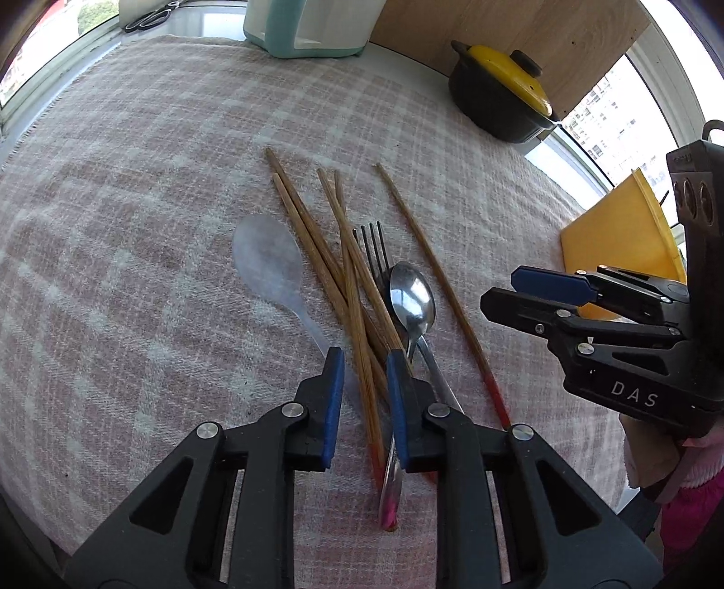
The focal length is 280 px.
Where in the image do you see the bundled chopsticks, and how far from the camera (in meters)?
[344, 281], 0.158 meters

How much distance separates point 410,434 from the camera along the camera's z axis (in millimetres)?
71

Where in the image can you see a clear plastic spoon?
(269,267)

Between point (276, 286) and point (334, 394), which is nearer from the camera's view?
point (334, 394)

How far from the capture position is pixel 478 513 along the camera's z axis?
0.131ft

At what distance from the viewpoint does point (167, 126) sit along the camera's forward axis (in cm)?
15.3

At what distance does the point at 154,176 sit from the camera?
0.455ft

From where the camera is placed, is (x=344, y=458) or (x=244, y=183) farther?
(x=244, y=183)

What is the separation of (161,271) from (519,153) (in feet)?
1.396

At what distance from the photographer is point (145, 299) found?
11.7cm

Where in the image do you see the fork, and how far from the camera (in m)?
[373,247], 0.175 m

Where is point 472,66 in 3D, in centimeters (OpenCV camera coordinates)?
(13.3, -26.7, 24.2)

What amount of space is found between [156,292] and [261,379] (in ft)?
0.245

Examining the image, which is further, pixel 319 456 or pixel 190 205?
pixel 190 205

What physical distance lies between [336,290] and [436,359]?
2.95 inches

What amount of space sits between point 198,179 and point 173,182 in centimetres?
1.9

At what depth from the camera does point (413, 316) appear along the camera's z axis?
15.8 cm

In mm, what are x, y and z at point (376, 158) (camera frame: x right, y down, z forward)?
(11, -102, 207)

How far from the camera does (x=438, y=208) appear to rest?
21.1cm

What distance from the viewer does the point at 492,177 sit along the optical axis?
0.858 ft
